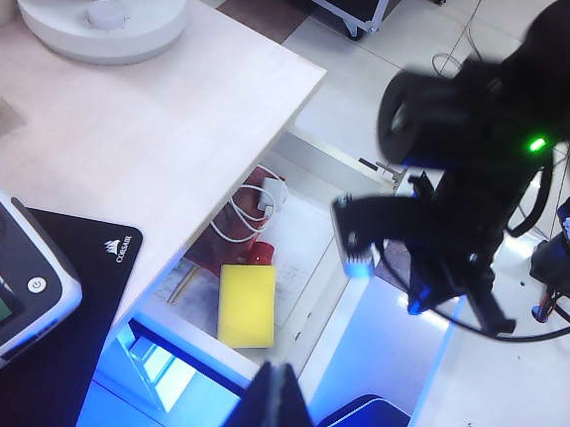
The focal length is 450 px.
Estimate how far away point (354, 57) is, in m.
1.841
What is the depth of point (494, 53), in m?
2.062
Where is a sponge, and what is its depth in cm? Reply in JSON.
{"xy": [247, 285], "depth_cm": 57.9}
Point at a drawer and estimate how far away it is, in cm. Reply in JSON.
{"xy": [315, 290], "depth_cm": 64.9}
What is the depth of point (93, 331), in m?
0.404
